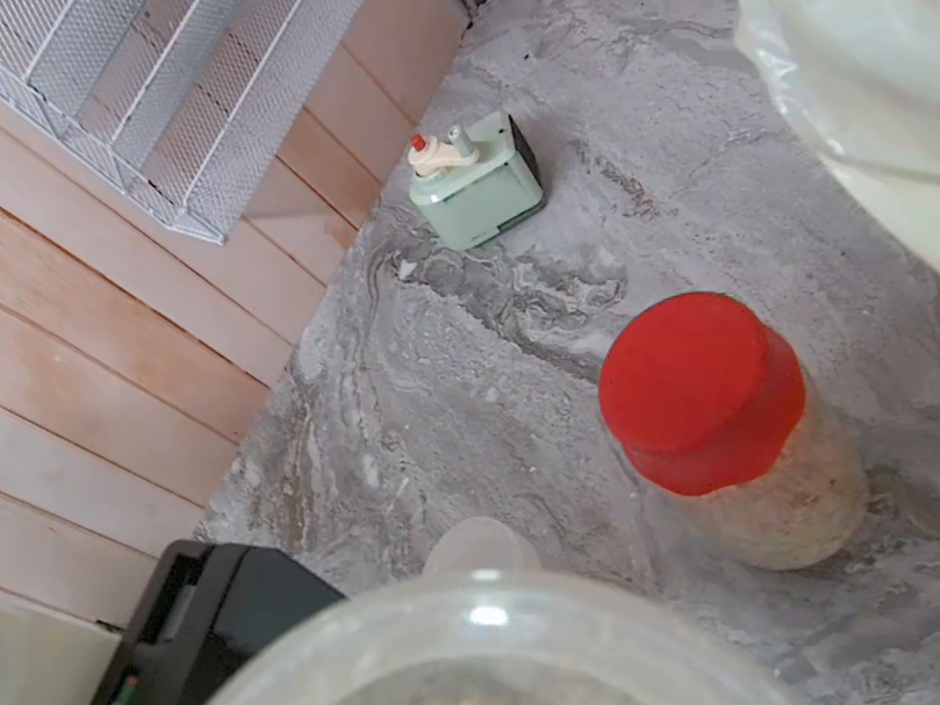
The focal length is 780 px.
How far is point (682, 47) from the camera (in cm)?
56.0
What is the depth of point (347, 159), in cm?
80.5
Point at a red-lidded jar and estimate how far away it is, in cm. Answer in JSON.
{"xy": [722, 426], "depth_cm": 27.3}
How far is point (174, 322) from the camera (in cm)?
75.1
